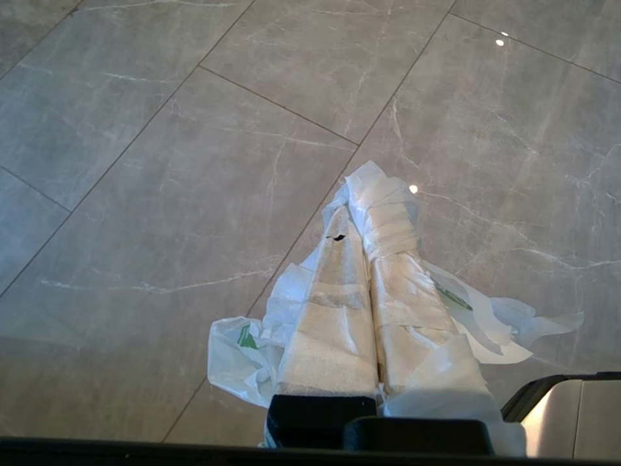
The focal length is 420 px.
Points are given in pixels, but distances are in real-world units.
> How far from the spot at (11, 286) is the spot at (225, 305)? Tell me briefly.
Estimated: 40.4 centimeters.
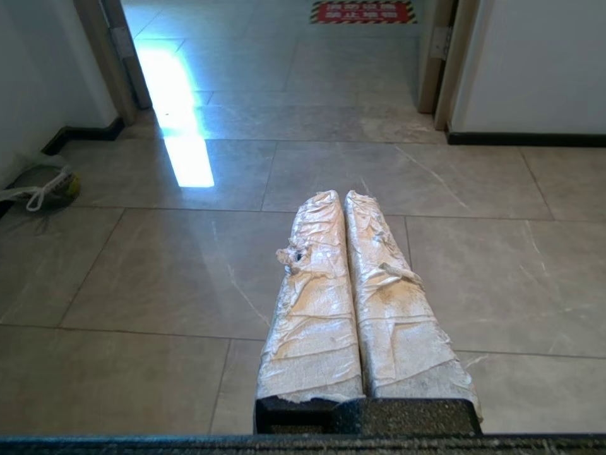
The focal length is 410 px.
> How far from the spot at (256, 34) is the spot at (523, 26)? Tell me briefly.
Estimated: 145.7 centimeters.
